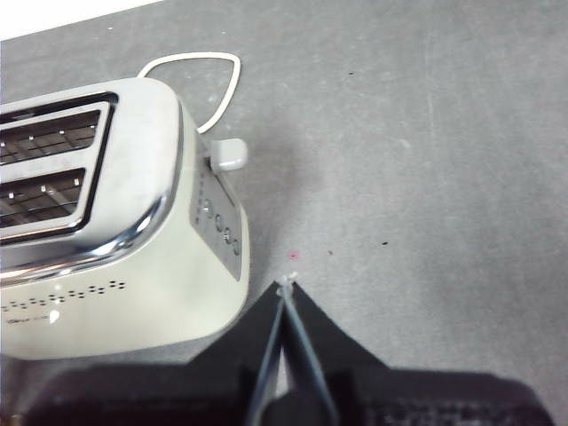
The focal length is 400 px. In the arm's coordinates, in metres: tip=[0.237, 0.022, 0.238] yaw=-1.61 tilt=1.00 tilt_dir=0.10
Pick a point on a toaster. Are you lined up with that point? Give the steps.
Toaster: pixel (125, 228)
Going straight down, the gripper lands at: (348, 407)
Offset right in the image ≈ -0.103 m
Offset up in the image ≈ 0.063 m
Image right, in the arm's axes = (cos(yaw), sin(yaw)) = (cos(-1.61), sin(-1.61)) = (-0.039, -0.999)
Image up, in the arm's axes = (-sin(yaw), cos(yaw)) = (0.999, -0.039)
Move = offset right × image right + offset up × image up = -0.103 × (-0.039, -0.999) + 0.063 × (0.999, -0.039) = (0.067, 0.100) m
Target = tip + move = (0.237, 0.022) + (0.067, 0.100) = (0.304, 0.122) m
Distance to move = √(0.067² + 0.100²) = 0.120 m
Lined up (within 0.02 m)? 0.120 ≥ 0.02, so no
